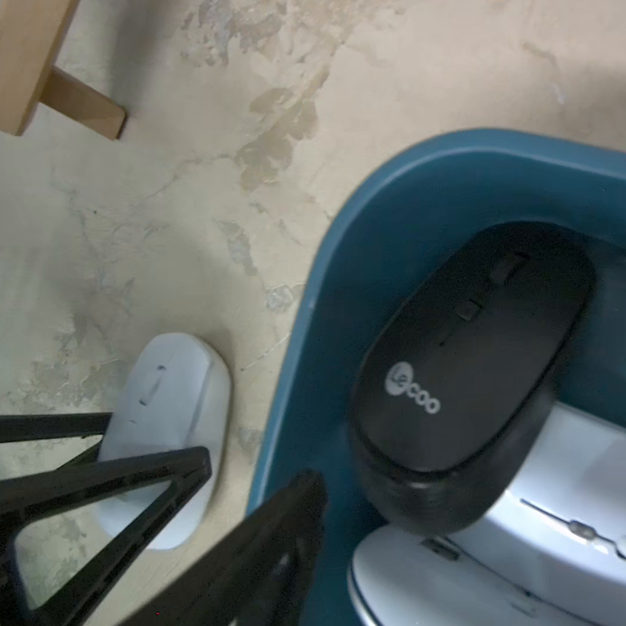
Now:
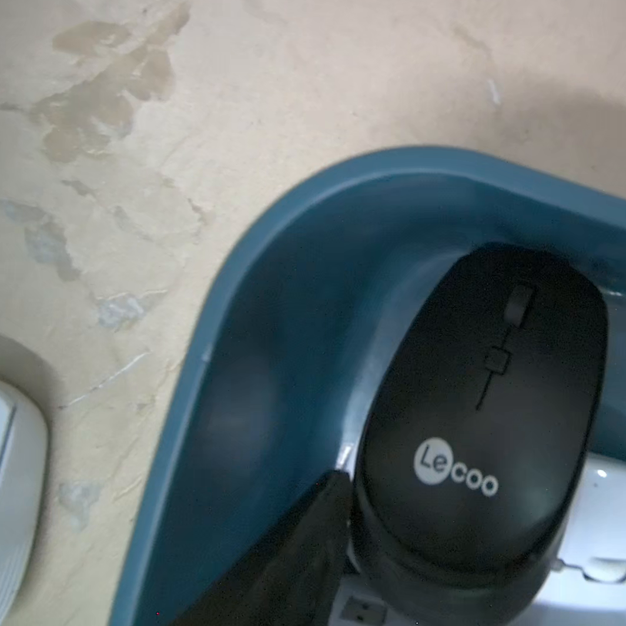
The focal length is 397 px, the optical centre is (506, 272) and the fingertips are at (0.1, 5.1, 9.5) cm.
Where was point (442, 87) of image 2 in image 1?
[513, 97]
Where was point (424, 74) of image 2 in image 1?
[497, 89]
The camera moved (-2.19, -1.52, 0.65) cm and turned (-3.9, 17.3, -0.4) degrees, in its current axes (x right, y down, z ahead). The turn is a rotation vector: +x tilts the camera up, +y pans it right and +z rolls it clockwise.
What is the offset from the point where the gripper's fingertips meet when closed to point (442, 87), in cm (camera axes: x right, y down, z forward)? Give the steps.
Match in image 1: (513, 97)
Lens distortion: small
Without the rotation = (513, 97) rotated by (3.9, -17.3, 0.4) degrees = (389, 55)
Disparity in x = 389 - 442 = -53 px
Pixels from centre = 389 - 506 = -117 px
Depth = (focal length × move right - pixels from centre × move ahead) / disparity = (397 × (-2.19) - (-117) × 0.65) / (-53) = (-869.43 - (-76.05)) / (-53) = -793.38 / (-53) = 15.0 cm
Right of the camera ≈ -2.4 cm
Down from the camera ≈ -6.5 cm
From the fingertips = (right, down, depth) - fingertips = (-2.4, -6.5, 15.0) - (0.1, 5.1, 9.5) = (-2.5, -11.6, 5.5) cm
Between the fingers? no
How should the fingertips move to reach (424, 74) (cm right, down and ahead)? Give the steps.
Match in image 1: (497, 89)
Lens distortion: small
Without the rotation = (497, 89) rotated by (3.9, -17.3, 0.4) degrees = (371, 43)
Disparity in x = 371 - 424 = -53 px
Pixels from centre = 371 - 506 = -135 px
Depth = (focal length × move right - pixels from centre × move ahead) / disparity = (397 × (-2.19) - (-135) × 0.65) / (-53) = (-869.43 - (-87.75)) / (-53) = -781.68 / (-53) = 14.7 cm
Right of the camera ≈ -3.1 cm
Down from the camera ≈ -6.8 cm
From the fingertips = (right, down, depth) - fingertips = (-3.1, -6.8, 14.7) - (0.1, 5.1, 9.5) = (-3.2, -11.9, 5.2) cm
Between the fingers? no
